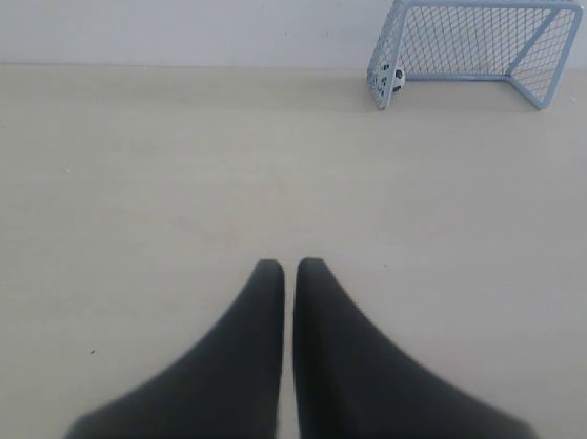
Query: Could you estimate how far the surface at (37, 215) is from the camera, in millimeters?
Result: 429 mm
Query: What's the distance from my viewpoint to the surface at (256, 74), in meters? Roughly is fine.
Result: 0.67 m
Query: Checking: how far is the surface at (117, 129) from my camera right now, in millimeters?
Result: 542 mm
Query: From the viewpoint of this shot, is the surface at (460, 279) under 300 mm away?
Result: no
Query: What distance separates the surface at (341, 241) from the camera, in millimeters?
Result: 415 mm
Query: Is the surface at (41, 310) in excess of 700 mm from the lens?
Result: no
